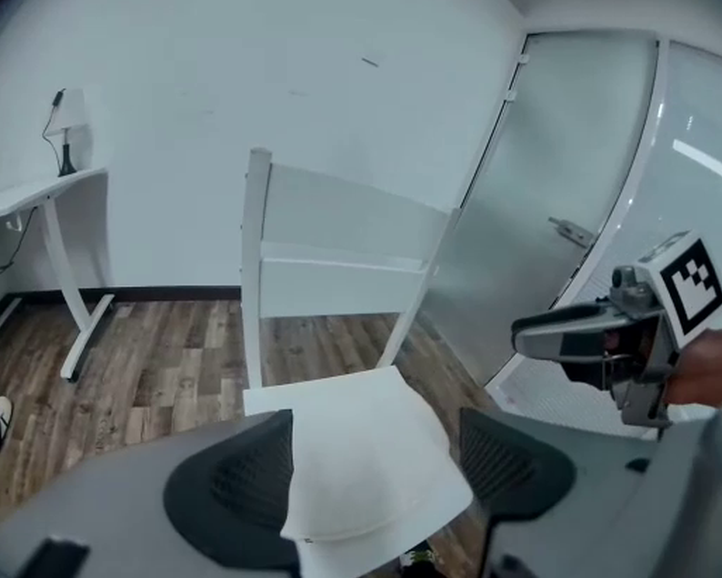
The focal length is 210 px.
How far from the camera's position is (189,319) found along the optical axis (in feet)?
3.476

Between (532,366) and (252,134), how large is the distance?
6.320 feet

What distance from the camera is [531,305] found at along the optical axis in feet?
3.300

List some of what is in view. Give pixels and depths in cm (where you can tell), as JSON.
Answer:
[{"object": "cushion", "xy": [363, 421], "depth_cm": 40.4}, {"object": "white desk", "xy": [10, 201]}]

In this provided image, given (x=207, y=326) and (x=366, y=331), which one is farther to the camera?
(x=366, y=331)

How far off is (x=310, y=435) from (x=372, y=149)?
1.326 m

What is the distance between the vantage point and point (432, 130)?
1125 mm

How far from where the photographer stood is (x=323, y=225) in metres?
0.311

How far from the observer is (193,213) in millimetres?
970

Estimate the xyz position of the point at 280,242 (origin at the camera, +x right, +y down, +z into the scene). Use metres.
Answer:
(-0.117, -0.068, 0.301)

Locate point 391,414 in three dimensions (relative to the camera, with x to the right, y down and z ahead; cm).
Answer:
(6.8, 28.6, 43.2)

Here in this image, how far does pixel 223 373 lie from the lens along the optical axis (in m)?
0.863

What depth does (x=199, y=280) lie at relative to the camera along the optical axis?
116.7 centimetres

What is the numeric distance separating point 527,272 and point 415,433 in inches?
45.33

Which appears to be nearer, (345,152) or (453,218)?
(453,218)

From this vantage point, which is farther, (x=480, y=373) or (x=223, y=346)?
(x=480, y=373)

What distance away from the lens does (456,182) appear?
1.392 m

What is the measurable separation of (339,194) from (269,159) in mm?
106
